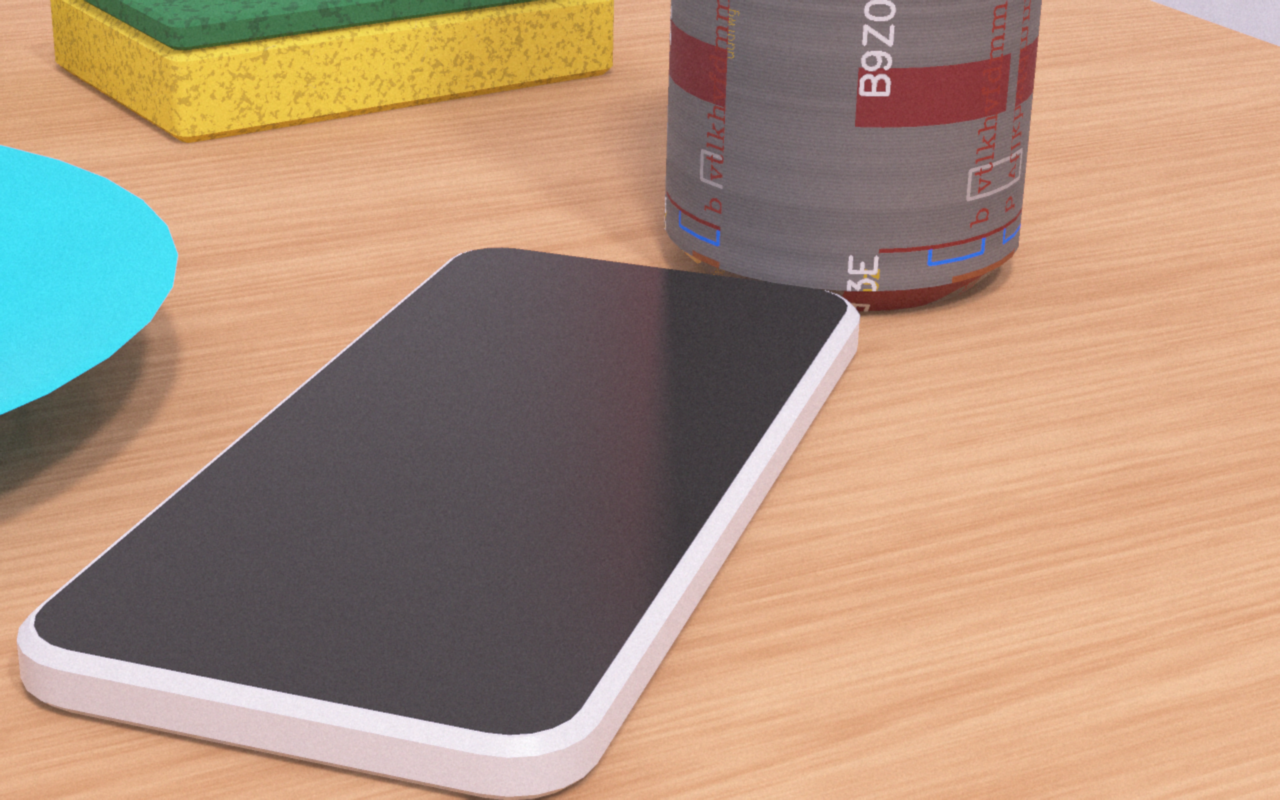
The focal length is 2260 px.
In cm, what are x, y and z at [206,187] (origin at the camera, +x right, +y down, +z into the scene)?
(-8.4, -4.1, 43.7)

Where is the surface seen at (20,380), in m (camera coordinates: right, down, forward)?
(-0.086, -0.003, 0.313)

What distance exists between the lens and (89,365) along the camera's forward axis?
30.6 cm

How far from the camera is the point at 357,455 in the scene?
308 millimetres

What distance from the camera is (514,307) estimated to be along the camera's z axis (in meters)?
0.36

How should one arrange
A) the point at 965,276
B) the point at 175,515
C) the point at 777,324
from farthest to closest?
the point at 965,276
the point at 777,324
the point at 175,515

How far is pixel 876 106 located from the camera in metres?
0.36

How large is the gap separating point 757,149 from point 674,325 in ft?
0.12

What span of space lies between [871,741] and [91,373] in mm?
152

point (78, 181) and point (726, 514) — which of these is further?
point (78, 181)

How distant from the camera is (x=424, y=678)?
25.5 centimetres

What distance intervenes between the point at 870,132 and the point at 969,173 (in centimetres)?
2.0

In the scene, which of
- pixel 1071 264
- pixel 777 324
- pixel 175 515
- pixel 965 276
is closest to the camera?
pixel 175 515

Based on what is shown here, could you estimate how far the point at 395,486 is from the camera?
0.30 meters

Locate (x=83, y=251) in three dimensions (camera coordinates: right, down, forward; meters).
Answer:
(-0.089, -0.024, 0.359)

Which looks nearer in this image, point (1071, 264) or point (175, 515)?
point (175, 515)

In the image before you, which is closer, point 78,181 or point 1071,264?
point 78,181

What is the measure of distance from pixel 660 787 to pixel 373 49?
26.2 centimetres

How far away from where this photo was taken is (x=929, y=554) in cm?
30.3

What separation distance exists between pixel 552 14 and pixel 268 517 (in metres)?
0.23

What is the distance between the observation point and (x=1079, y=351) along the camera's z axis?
0.37m

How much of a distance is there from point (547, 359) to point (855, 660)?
8.5cm

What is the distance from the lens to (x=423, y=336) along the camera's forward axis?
13.70 inches
